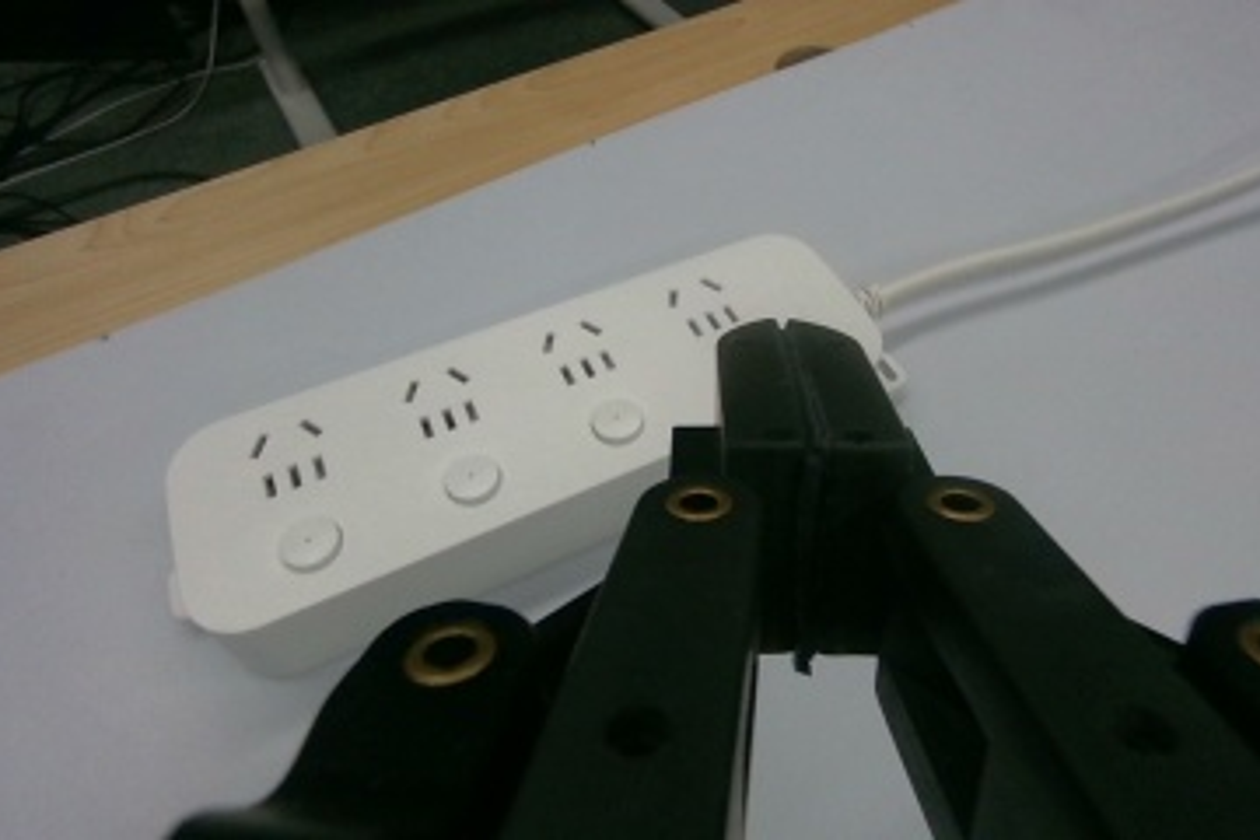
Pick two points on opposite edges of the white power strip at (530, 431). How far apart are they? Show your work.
True span ≈ 20.1 cm
Edges: (174, 583), (851, 296)
Apparent span = √((851 − 174)² + (583 − 296)²) = 735 px
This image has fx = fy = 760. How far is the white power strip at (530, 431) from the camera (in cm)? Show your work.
Distance = focal length × true span / apparent span = 760 × 20.1 / 735 = 20.8 cm
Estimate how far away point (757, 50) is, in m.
0.429
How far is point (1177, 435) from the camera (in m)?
0.262
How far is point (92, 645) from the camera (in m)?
0.207
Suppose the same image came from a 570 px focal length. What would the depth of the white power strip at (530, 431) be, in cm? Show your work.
Distance = focal length × true span / apparent span = 570 × 20.1 / 735 = 15.6 cm
